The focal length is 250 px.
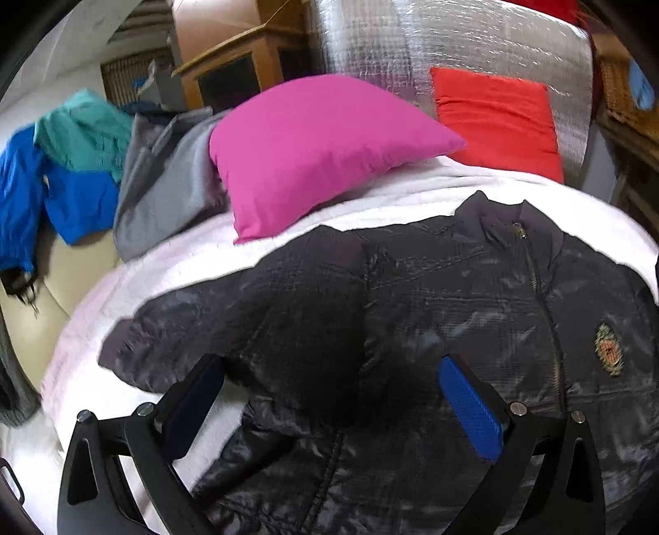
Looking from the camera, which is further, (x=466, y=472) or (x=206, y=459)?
(x=206, y=459)

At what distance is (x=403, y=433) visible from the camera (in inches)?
5.23

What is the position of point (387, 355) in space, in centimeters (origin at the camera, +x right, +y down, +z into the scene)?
(4.4, 5.5, 18.0)

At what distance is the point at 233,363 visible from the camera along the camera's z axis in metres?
0.134

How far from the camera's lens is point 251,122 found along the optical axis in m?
0.417

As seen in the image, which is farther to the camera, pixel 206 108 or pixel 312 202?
pixel 206 108

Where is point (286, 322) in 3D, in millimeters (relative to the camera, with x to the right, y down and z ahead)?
(-28, 26, 161)

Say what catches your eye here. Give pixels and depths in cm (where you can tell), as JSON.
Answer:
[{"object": "silver foil panel", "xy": [412, 45]}, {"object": "white blanket", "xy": [173, 272], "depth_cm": 34.0}, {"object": "pink pillow", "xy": [313, 152], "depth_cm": 36.1}, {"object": "dark navy quilted jacket", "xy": [453, 313], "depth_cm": 19.6}, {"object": "red pillow", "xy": [498, 119], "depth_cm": 51.4}, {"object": "crest badge", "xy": [608, 349]}]

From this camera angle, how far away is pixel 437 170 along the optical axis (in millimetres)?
423

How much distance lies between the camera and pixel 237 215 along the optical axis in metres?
0.391

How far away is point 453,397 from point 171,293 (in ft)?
0.943

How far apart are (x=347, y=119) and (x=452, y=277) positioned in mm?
320

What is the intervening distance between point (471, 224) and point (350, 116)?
275mm

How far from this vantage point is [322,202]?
402 millimetres

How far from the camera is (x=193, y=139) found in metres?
0.510

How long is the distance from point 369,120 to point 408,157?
3.69 inches

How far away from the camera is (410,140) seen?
370 mm

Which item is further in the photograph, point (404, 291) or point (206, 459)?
point (404, 291)
